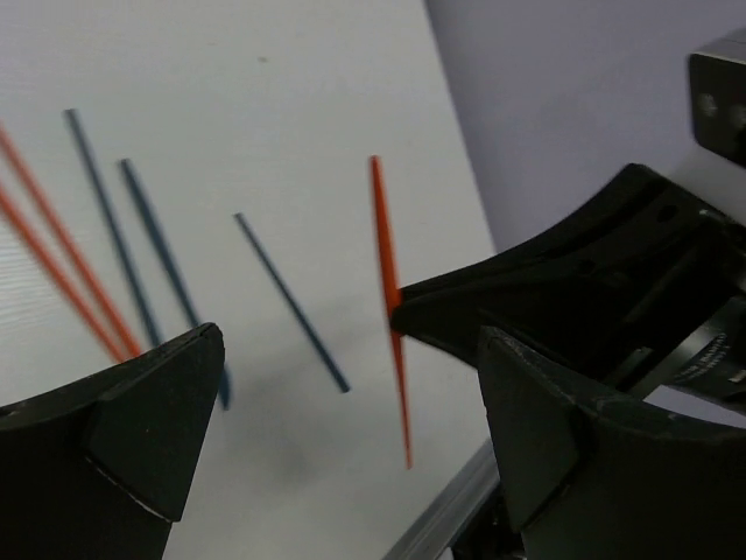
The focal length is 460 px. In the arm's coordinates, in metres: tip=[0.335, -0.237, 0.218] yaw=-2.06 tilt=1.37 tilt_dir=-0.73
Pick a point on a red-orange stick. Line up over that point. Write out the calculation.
Red-orange stick: at (392, 296)
Spot straight below the gripper: (98, 392)
Gap right in the image ~ 0.043 m
Gap up in the image ~ 0.028 m
Image right, in the arm's axes = (cos(yaw), sin(yaw)) = (cos(-2.06), sin(-2.06)) = (-0.470, -0.883)
Image up, in the arm's axes = (-sin(yaw), cos(yaw)) = (0.883, -0.470)
Move = gap right * image right + gap up * image up = 0.043 * (-0.470, -0.883) + 0.028 * (0.883, -0.470) = (0.005, -0.051) m
New position = tip + move = (0.335, -0.237) + (0.005, -0.051) = (0.340, -0.288) m
Distance to move = sqrt(0.005**2 + (-0.051)**2) = 0.051 m
Already lined up (within 0.02 m)? 0.051 >= 0.02, so no
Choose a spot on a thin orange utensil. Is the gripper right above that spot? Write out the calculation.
Thin orange utensil: at (105, 337)
Spot straight below the gripper: (98, 392)
Gap right in the image ~ -0.004 m
Gap up in the image ~ 0.033 m
Image right, in the arm's axes = (cos(yaw), sin(yaw)) = (cos(-2.06), sin(-2.06)) = (-0.470, -0.883)
Image up, in the arm's axes = (-sin(yaw), cos(yaw)) = (0.883, -0.470)
Move = gap right * image right + gap up * image up = -0.004 * (-0.470, -0.883) + 0.033 * (0.883, -0.470) = (0.031, -0.012) m
New position = tip + move = (0.335, -0.237) + (0.031, -0.012) = (0.366, -0.249) m
Distance to move = sqrt(0.031**2 + (-0.012)**2) = 0.033 m
Lined up (within 0.02 m)? 0.033 >= 0.02, so no
